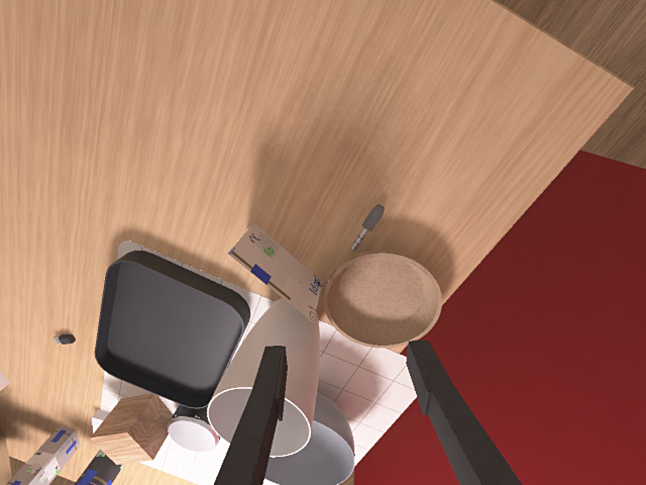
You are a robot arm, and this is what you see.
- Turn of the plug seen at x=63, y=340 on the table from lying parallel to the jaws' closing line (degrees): 9°
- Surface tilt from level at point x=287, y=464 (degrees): 74°
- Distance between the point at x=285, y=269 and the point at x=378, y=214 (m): 0.11 m
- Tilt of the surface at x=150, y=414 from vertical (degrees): 0°
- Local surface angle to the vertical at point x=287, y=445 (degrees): 0°
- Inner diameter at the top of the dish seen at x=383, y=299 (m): 0.12 m
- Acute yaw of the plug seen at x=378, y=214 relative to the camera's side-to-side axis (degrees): 62°
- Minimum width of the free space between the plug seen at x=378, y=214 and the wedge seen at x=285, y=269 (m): 0.06 m
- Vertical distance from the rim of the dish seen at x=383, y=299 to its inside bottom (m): 0.02 m
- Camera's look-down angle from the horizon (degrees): 63°
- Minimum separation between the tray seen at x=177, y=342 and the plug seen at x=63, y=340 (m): 0.05 m
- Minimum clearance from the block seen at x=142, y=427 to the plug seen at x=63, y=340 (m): 0.13 m
